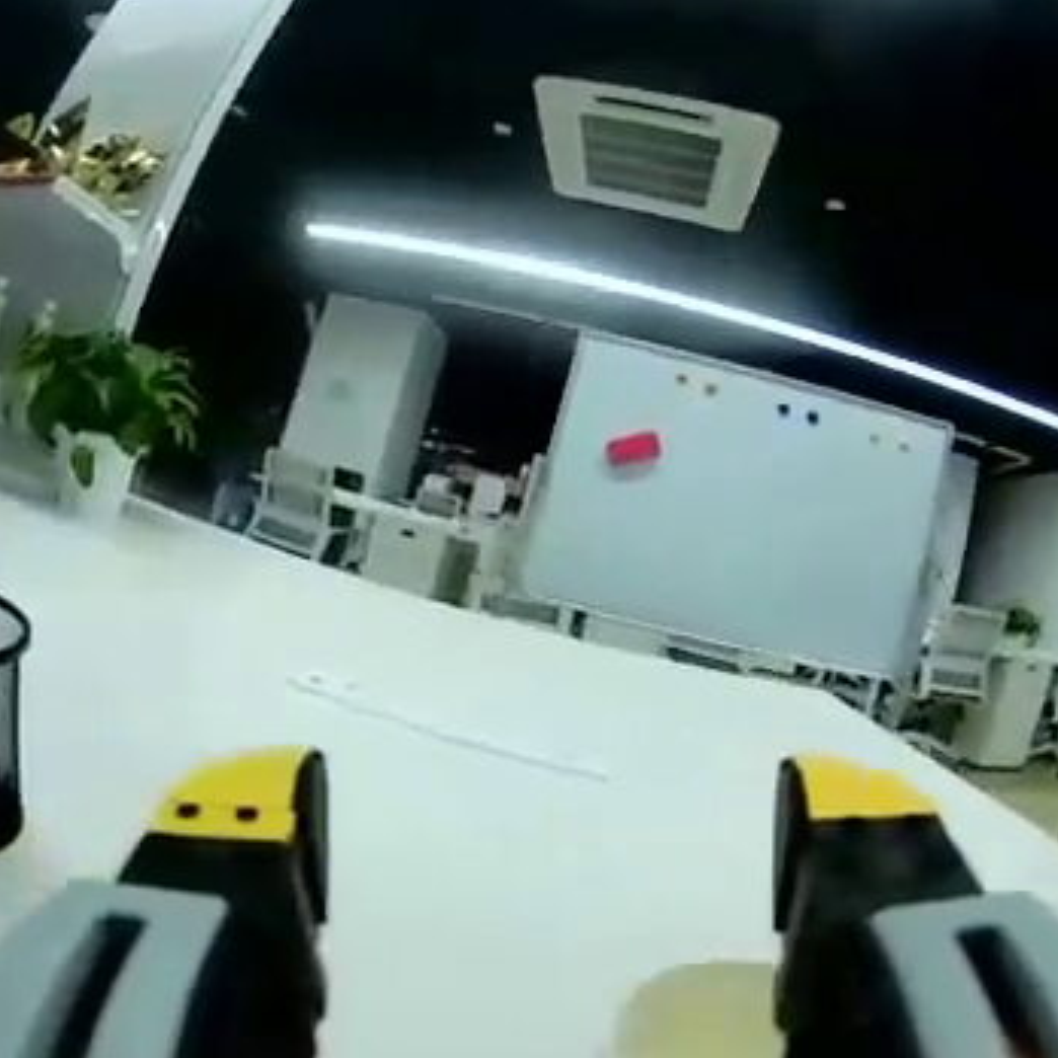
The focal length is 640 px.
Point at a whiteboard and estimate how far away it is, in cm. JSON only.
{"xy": [776, 530], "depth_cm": 129.9}
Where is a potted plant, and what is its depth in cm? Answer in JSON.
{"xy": [114, 399], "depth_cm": 80.2}
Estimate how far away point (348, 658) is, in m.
0.64
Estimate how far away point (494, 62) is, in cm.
236.7
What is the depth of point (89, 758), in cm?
26.1
